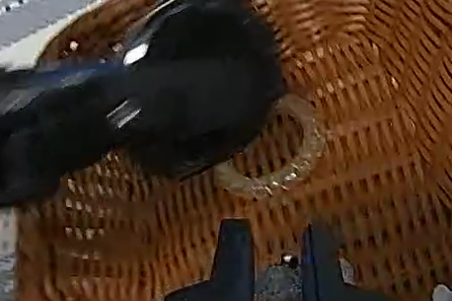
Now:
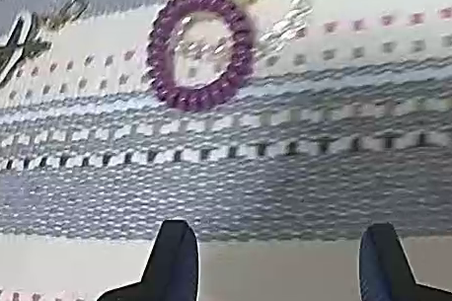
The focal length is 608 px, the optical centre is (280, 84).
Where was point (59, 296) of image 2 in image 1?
out of view
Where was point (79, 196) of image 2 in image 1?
out of view
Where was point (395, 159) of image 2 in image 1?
out of view
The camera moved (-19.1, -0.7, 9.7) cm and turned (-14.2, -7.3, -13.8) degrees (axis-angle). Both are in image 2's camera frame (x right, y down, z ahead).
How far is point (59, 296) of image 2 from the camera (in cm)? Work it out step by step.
Same point in image 1: out of view, so can't triangulate
Depth ~ 24.3 cm
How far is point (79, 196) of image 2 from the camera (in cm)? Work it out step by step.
Same point in image 1: out of view, so can't triangulate
Depth ~ 26.6 cm
